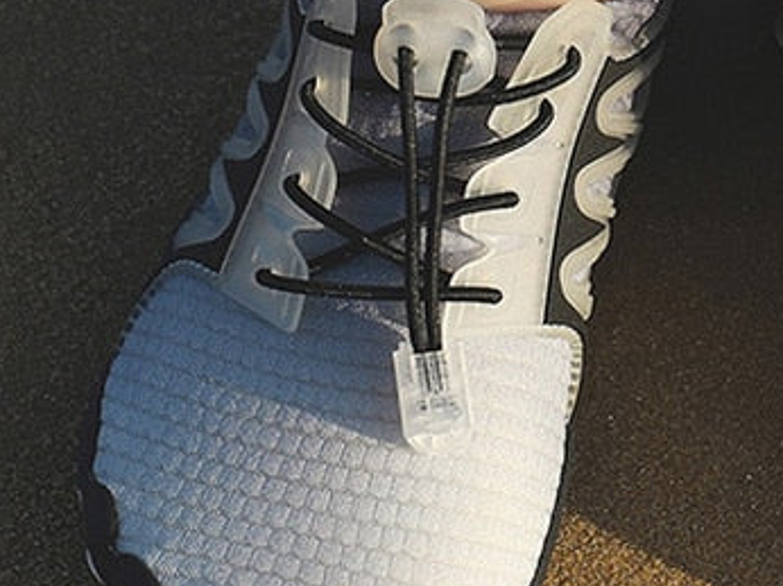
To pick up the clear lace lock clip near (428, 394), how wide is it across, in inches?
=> 0.6 inches
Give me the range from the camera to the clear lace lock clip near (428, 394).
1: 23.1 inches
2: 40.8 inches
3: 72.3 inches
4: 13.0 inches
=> 1
